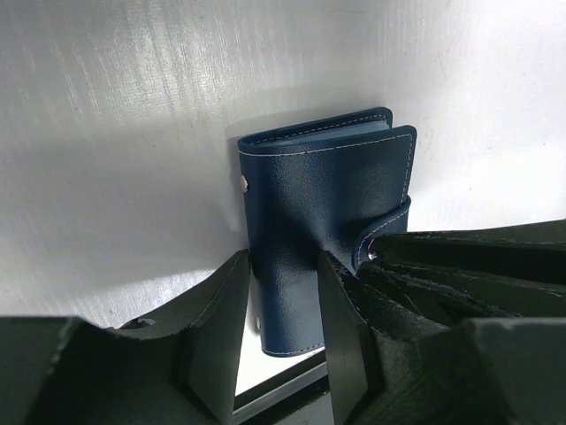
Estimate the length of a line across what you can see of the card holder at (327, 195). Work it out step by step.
Actual size ~ 7.5 cm
Edges: (248, 241), (407, 224)
Size in the image = sqrt((407 - 248)**2 + (241 - 224)**2) = 160 px
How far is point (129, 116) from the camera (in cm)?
10.7
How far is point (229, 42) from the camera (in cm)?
11.1
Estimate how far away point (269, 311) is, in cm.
15.9
